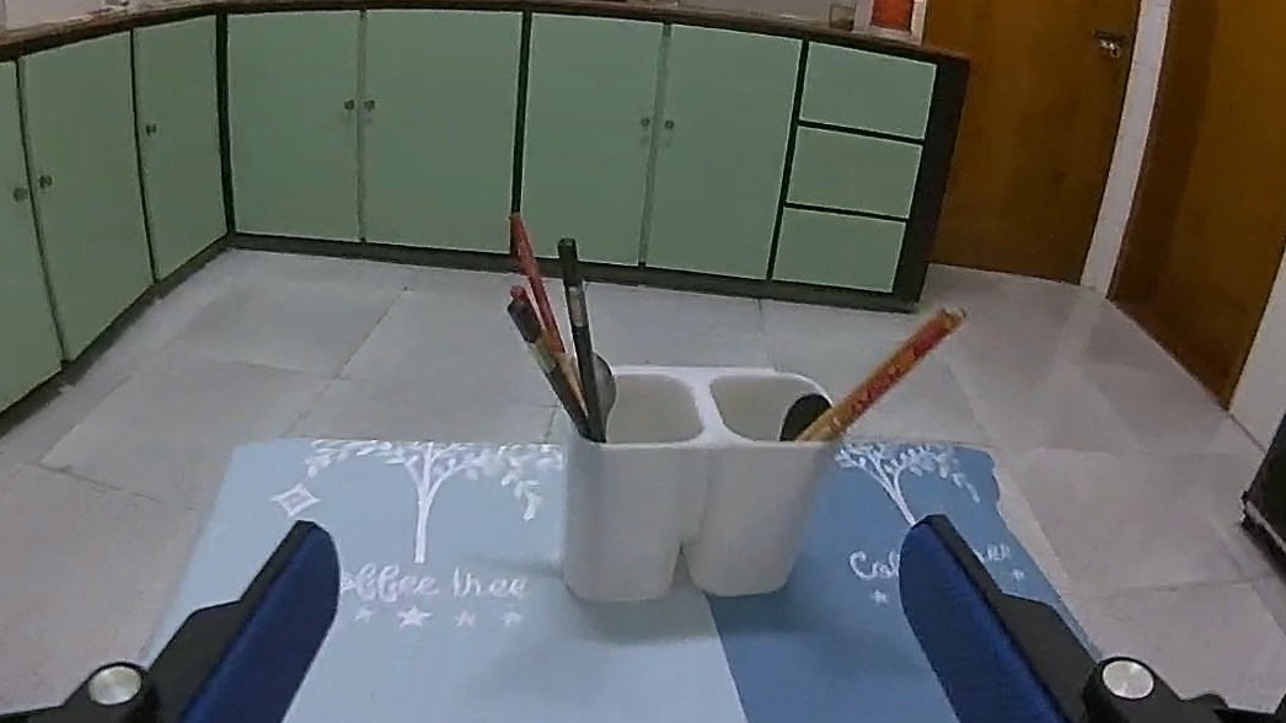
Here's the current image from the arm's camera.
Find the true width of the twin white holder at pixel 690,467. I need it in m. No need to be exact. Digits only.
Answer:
0.14
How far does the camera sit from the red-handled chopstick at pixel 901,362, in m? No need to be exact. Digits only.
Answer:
0.35
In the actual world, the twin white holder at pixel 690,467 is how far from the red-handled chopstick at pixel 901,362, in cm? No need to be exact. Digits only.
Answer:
12
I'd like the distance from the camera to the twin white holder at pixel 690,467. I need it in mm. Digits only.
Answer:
386
